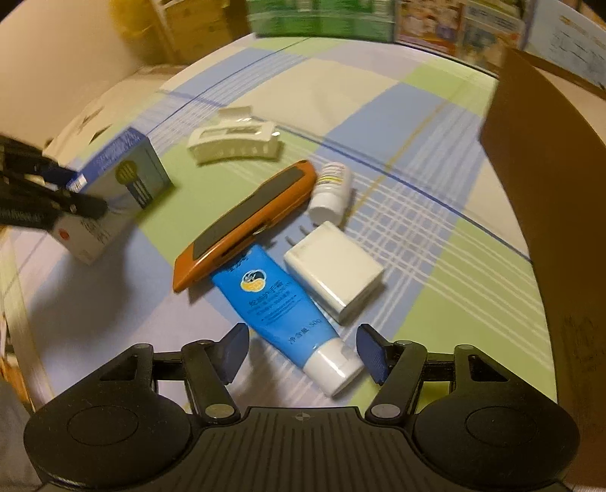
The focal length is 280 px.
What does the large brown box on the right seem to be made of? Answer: Cardboard
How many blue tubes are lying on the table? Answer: There is one blue tube on the table.
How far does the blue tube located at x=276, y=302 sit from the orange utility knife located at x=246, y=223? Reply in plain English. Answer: Just about 60 mm.
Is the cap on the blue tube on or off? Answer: The cap is on the tube.
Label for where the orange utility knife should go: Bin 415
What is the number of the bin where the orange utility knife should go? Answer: The orange utility knife should go in bin 415.
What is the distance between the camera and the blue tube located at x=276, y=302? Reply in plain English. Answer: That's 164 mm.
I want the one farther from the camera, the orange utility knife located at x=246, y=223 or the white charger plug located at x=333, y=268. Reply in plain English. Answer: The orange utility knife lies farther out.
